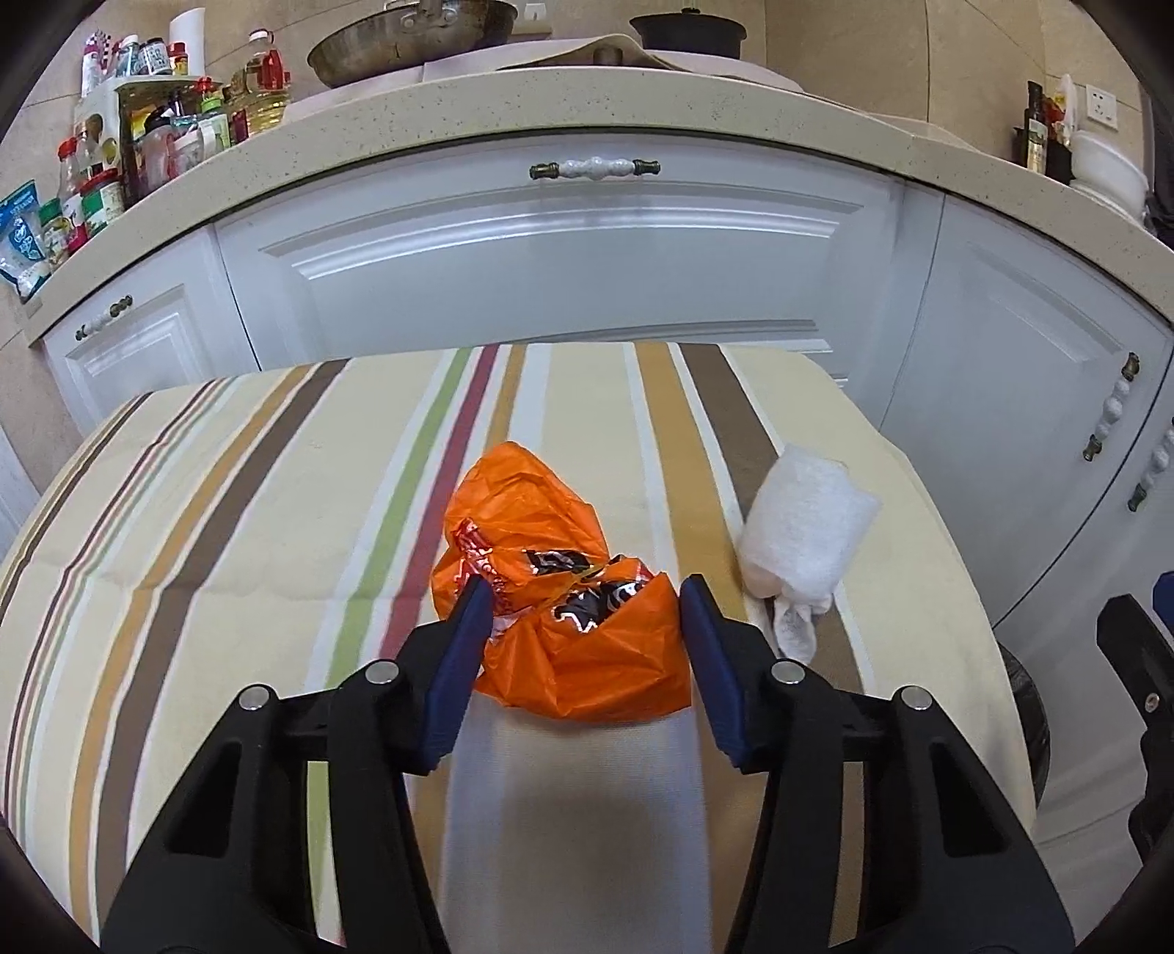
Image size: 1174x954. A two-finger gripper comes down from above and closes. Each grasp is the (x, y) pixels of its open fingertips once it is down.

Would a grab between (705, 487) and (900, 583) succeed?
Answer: Yes

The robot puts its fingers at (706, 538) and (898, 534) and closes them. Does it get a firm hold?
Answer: Yes

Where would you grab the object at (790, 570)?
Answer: [[720, 509], [875, 579]]

